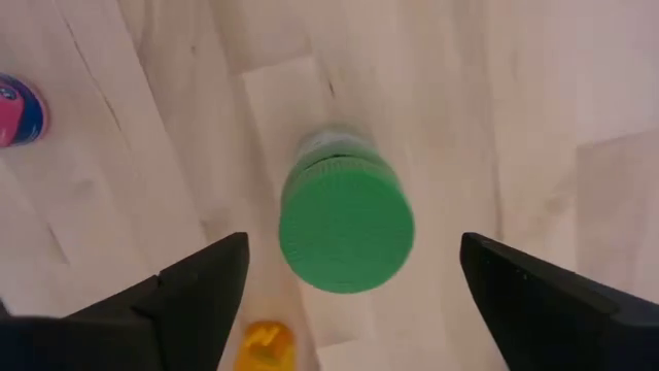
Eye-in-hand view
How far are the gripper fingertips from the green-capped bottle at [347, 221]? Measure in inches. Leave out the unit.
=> 0.5
